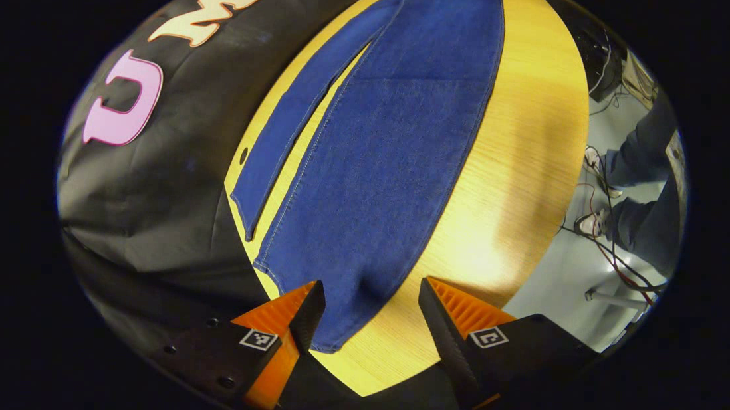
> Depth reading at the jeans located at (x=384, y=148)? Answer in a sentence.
It's about 18.6 centimeters away.
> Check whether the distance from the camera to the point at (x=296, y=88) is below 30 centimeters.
no
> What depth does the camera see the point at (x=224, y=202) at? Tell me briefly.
Roughly 63.4 centimeters from the viewpoint.
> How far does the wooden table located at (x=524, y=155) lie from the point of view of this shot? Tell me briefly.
Roughly 11.2 centimeters.
